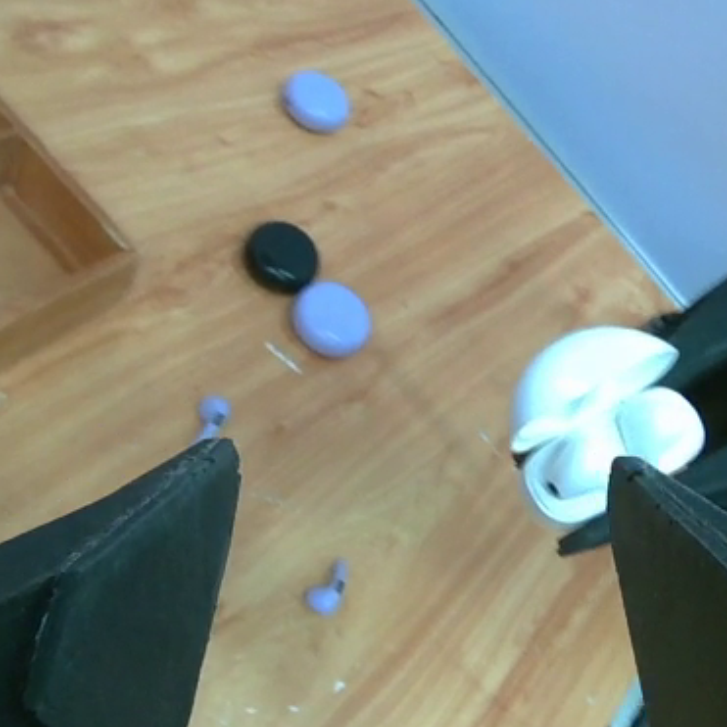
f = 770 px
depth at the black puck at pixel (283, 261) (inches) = 18.4
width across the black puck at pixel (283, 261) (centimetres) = 4.5
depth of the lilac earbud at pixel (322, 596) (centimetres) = 39.1
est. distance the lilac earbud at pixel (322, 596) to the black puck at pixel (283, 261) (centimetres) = 20.0
